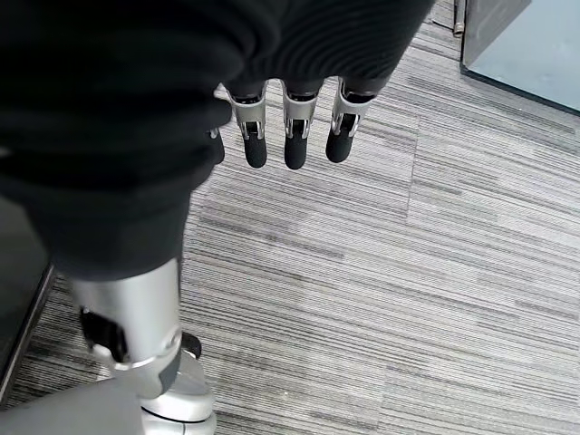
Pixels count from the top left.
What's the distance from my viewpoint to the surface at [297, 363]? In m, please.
0.538 metres.
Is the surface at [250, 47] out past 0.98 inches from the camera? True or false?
True.
